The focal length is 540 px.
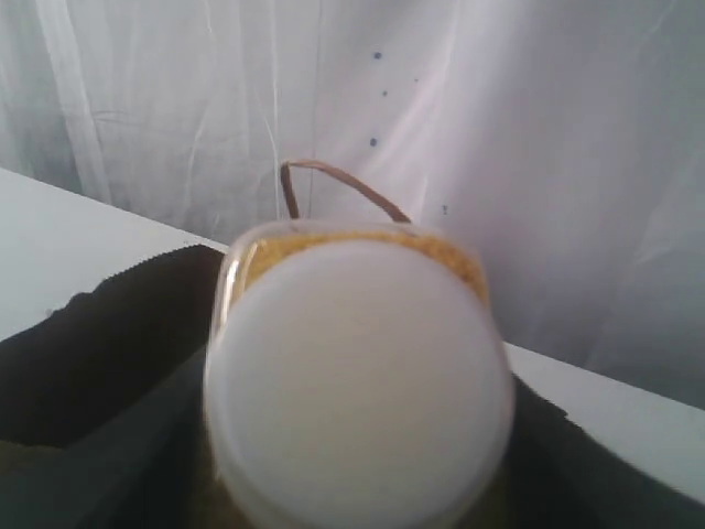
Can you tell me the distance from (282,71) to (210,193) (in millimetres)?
274

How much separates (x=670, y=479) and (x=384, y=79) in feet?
1.592

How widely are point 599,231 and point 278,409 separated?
618 millimetres

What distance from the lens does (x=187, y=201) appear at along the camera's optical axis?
2.941ft

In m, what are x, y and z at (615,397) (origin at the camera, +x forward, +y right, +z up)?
(0.567, 0.273, -0.162)

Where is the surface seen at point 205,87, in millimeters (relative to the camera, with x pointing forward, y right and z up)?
(737, -197, 207)

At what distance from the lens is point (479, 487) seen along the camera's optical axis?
0.209 feet

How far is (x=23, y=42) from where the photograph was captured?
32.30 inches

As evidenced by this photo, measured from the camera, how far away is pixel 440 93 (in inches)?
23.54

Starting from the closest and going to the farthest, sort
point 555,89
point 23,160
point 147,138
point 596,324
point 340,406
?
point 340,406
point 555,89
point 596,324
point 147,138
point 23,160

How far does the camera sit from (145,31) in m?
0.717

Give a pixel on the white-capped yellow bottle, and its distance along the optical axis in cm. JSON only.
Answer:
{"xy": [358, 380], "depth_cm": 6.3}

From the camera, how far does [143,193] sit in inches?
36.70

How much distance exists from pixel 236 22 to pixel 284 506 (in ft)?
2.214

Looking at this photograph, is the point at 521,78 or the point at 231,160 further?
the point at 231,160

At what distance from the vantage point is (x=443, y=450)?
0.059m

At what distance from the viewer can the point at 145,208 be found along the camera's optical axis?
95.1 centimetres

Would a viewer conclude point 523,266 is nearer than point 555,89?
No
